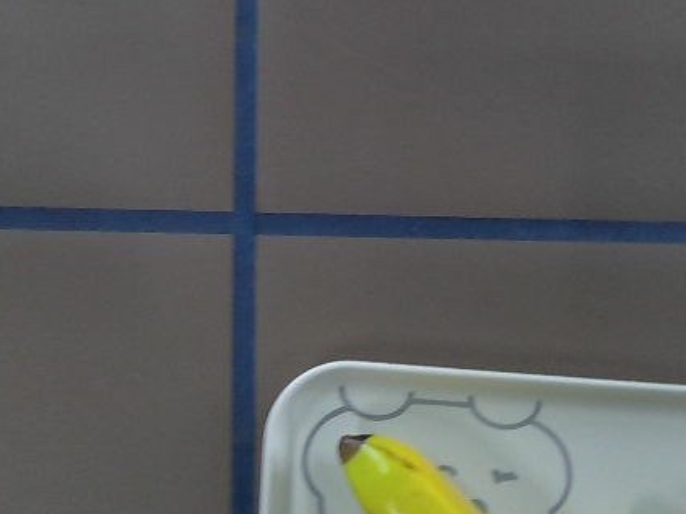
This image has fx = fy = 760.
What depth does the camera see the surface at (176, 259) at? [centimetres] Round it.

About 32 cm from the camera.

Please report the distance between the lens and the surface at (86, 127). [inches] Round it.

Close to 13 in.

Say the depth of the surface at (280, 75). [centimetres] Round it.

33 cm.

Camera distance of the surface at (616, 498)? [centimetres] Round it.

The camera is 31 cm from the surface at (616, 498).

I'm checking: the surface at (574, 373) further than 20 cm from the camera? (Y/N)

Y

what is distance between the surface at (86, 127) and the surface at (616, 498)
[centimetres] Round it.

Roughly 27 cm in a straight line.

